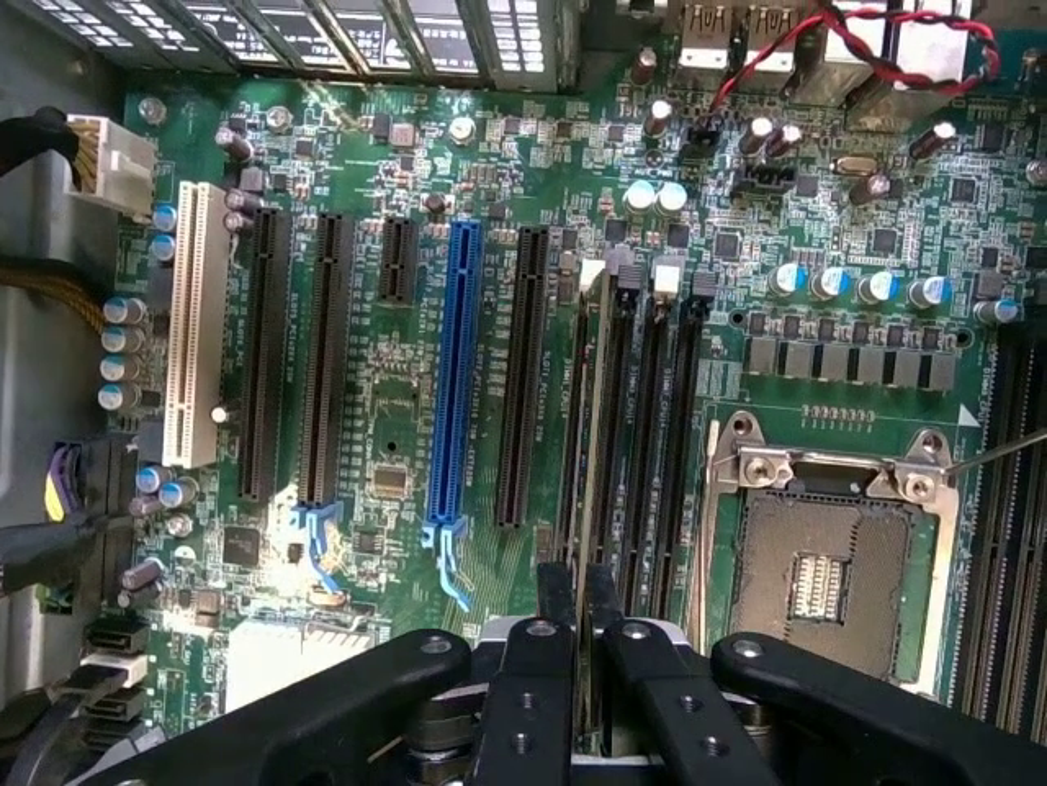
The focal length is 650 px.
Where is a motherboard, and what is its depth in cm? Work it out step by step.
Pixel: (470, 336)
Endpoints: (134, 404), (992, 381)
Size in pixels = √((992 - 134)² + (404 - 381)²) = 858 px
Real size ≈ 26.6 cm
Depth = focal length · real size / size in pixels = 650 · 26.6 / 858 = 20.2 cm
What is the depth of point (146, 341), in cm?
20.5
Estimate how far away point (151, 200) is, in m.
0.20
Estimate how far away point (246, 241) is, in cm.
20.1
